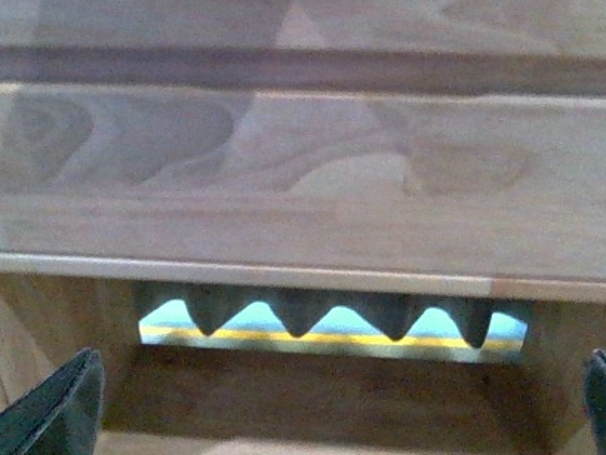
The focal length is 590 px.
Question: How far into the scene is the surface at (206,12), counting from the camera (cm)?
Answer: 35.7

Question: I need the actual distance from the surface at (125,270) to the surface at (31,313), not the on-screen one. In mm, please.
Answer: 126

